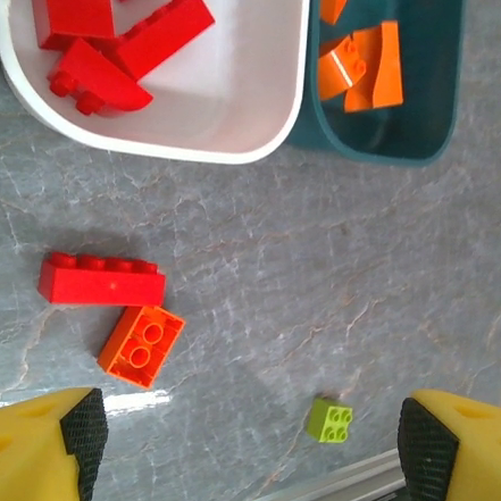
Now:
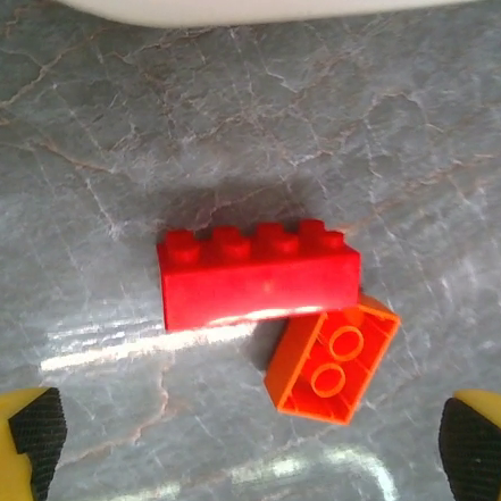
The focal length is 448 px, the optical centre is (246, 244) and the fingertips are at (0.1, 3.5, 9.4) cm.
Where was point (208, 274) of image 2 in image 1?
[80, 272]
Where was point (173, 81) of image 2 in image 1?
[71, 168]
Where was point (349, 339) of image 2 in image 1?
[154, 331]
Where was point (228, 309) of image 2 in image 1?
[89, 296]
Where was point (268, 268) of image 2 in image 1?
[115, 274]
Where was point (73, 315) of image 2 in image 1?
out of view
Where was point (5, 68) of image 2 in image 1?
out of view
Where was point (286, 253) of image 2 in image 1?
[126, 269]
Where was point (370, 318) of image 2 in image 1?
[168, 319]
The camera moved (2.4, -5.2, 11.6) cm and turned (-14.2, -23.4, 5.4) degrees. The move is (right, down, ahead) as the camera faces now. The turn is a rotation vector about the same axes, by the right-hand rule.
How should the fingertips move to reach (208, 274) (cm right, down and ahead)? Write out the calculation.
Match in image 1: (80, 272)
Lens distortion: small
Corrected for the turn = (80, 272) rotated by (14.2, 23.4, -5.4) degrees = (268, 167)
Disparity in y = 167 - 274 = -107 px
Pixels from centre = 167 - 244 = -77 px
Depth = (focal length × move down - pixels from centre × move ahead) / disparity = (448 × (-5.2) - (-77) × 11.6) / (-107) = (-2329.6 - (-893.2)) / (-107) = -1436.4 / (-107) = 13.4 cm
Right of the camera = (x - centre x) × depth / focal length = (208 - 246) × 13.4 / 448 = -1.1 cm
Down from the camera = (y - centre y) × depth / focal length = (274 - 244) × 13.4 / 448 = 0.9 cm
Offset = (right, down, depth) - fingertips = (-1.1, 0.9, 13.4) - (0.1, 3.5, 9.4) = (-1.2, -2.6, 4.0) cm
Would the fingertips close on that exact spot? no
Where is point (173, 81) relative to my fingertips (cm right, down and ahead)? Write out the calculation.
Match in image 1: (71, 168)
Lens distortion: small
Corrected for the turn = (71, 168) rotated by (14.2, 23.4, -5.4) degrees = (246, 64)
Disparity in x = 246 - 173 = 73 px
Pixels from centre = 246 - 246 = 0 px
Depth = (focal length × move right - pixels from centre × move ahead) / disparity = (448 × 2.4 - 0 × 11.6) / 73 = (1075.2 - 0) / 73 = 1075.2 / 73 = 14.7 cm
Right of the camera = (x - centre x) × depth / focal length = (173 - 246) × 14.7 / 448 = -2.4 cm
Down from the camera = (y - centre y) × depth / focal length = (81 - 244) × 14.7 / 448 = -5.3 cm
Offset = (right, down, depth) - fingertips = (-2.4, -5.3, 14.7) - (0.1, 3.5, 9.4) = (-2.5, -8.8, 5.3) cm
Would the fingertips close on that exact spot? no
